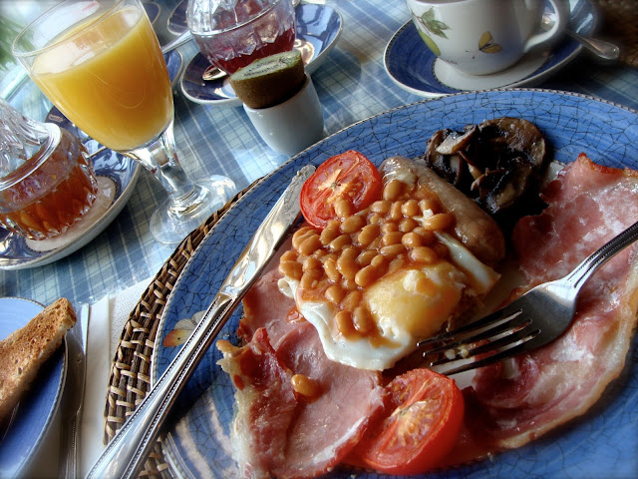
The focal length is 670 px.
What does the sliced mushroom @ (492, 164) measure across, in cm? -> approx. 6.3 cm
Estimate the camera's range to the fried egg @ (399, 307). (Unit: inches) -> approx. 11.9 in
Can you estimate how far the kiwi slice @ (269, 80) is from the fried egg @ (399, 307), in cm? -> approx. 19.9 cm
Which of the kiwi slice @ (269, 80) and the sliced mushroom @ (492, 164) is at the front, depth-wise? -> the sliced mushroom
